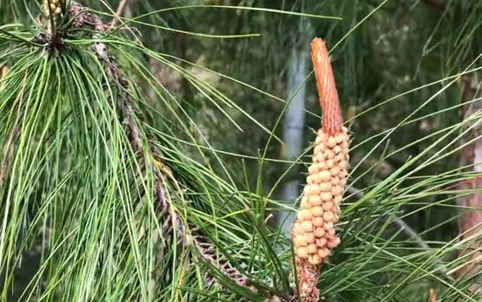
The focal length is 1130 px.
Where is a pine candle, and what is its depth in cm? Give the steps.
Position in the image: (322, 180)
Edges: (311, 299), (322, 40)
Apparent span = √((322 - 311)² + (299 - 40)²) = 259 px
True span ≈ 14.0 cm
Distance = focal length · true span / apparent span = 1130 · 14.0 / 259 = 61.1 cm
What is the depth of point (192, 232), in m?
0.718
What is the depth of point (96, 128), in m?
0.737
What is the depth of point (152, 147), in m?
0.754
